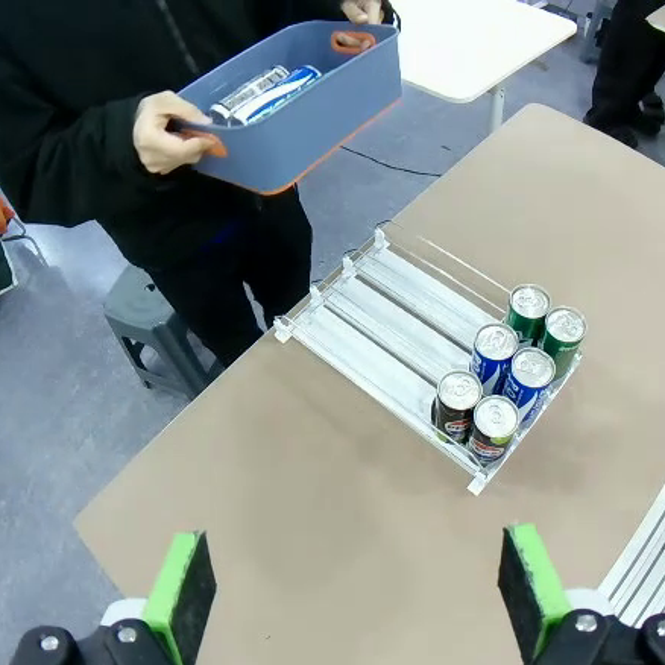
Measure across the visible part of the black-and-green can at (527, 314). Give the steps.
True size ≈ 4.7 cm
Endpoints: (508, 312), (546, 316)
Size in the image = sqrt((546 - 508)^2 + (316 - 312)^2) = 38 px
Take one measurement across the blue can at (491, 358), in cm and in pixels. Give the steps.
True size ≈ 4.6 cm
Endpoints: (472, 351), (509, 365)
Size in the image = sqrt((509 - 472)^2 + (365 - 351)^2) = 40 px
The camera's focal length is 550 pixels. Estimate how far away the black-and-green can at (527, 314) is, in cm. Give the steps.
Distance from the camera = focal length * true size / size in the image = 550 * 4.7 / 38 = 68.0 cm
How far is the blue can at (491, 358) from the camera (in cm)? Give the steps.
Distance from the camera = focal length * true size / size in the image = 550 * 4.6 / 40 = 63.2 cm
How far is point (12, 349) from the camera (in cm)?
195.7
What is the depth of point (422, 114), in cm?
239.2
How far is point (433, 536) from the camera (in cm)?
66.0
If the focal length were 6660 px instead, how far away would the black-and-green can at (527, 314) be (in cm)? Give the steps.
Distance from the camera = focal length * true size / size in the image = 6660 * 4.7 / 38 = 823.7 cm
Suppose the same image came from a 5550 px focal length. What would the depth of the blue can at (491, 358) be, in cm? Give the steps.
Distance from the camera = focal length * true size / size in the image = 5550 * 4.6 / 40 = 638.2 cm
